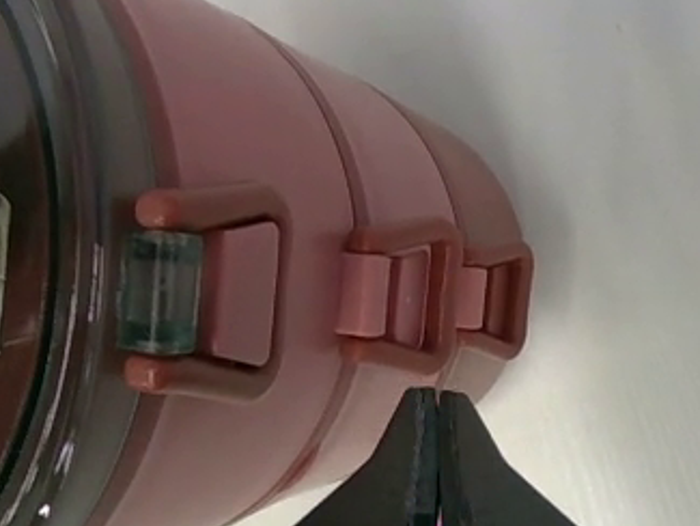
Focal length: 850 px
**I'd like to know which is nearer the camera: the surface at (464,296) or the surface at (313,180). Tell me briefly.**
The nearer one is the surface at (313,180).

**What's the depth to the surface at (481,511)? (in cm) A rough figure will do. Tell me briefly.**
About 9 centimetres.

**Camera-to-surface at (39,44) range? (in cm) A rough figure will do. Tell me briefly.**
It's roughly 13 centimetres from the lens.

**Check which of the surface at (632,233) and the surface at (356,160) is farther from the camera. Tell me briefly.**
The surface at (632,233) is more distant.

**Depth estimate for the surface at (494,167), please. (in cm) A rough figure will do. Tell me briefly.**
I'd estimate 35 centimetres.

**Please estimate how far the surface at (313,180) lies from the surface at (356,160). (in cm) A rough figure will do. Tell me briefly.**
Straight line: 2 centimetres.

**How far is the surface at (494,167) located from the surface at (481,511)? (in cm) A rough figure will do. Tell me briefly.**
About 28 centimetres, straight-line.

